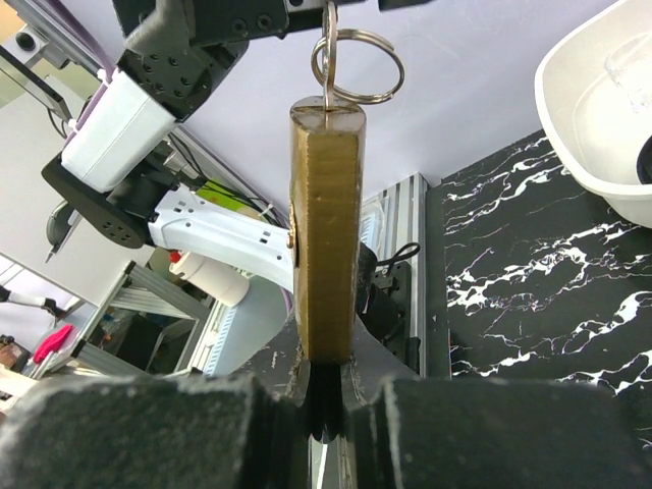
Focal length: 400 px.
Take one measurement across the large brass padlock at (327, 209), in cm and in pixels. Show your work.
Physical size ~ 5.5 cm
Endpoints: (326, 363), (328, 110)
Apparent size = sqrt((328 - 326)**2 + (363 - 110)**2) = 253 px
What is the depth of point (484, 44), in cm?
54.7
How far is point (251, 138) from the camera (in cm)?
72.3
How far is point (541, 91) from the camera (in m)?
0.469
